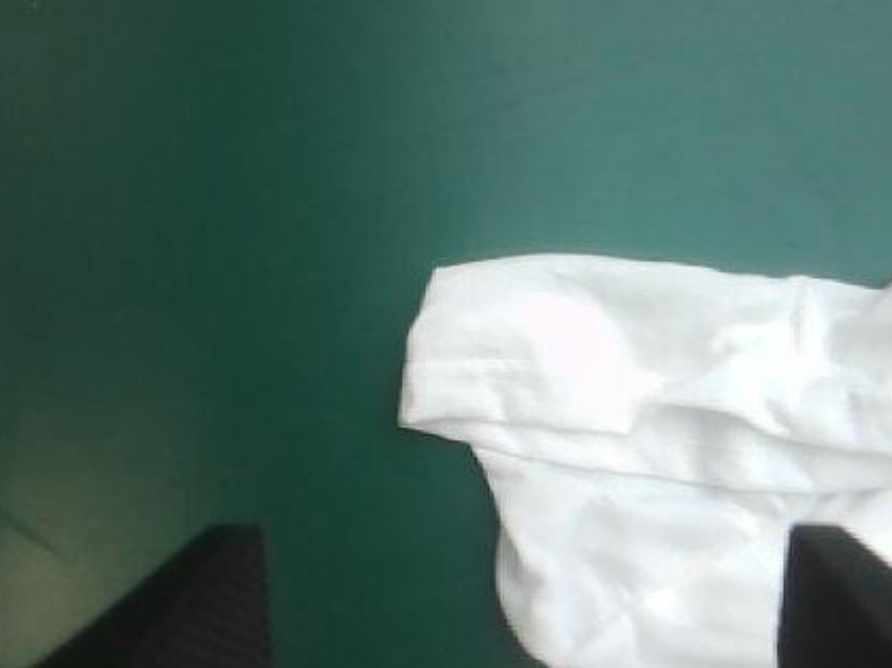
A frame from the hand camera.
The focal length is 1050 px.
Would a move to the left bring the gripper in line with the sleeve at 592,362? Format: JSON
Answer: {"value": false}
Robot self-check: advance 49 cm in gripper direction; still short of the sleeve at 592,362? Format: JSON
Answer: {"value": false}
